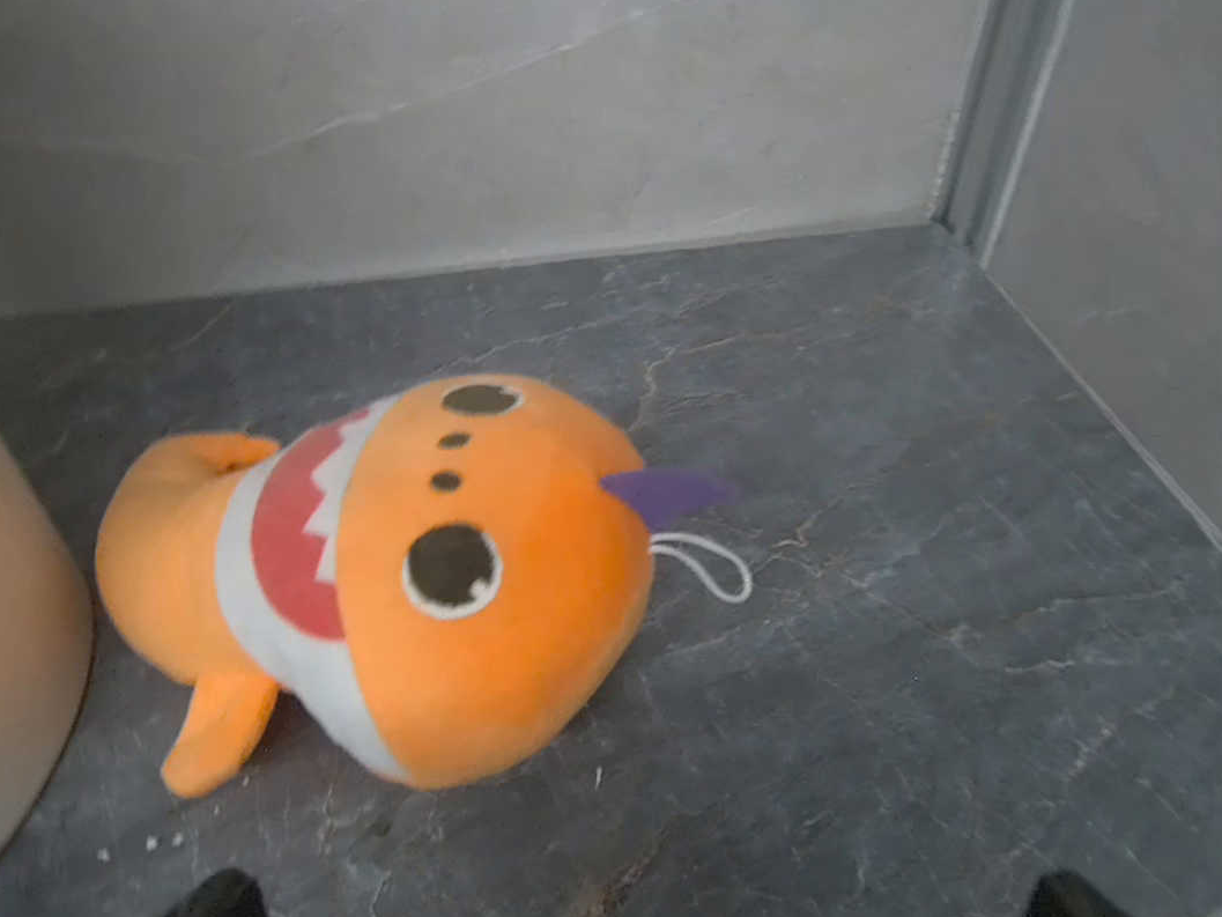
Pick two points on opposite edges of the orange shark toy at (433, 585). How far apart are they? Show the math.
Actual size ≈ 16.8 cm
Opposite edges: (134, 648), (652, 539)
Size in pixels = √((652 - 134)² + (648 - 539)²) = 529 px
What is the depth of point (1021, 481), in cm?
33.8
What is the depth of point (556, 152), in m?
0.455
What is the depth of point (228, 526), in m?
0.223
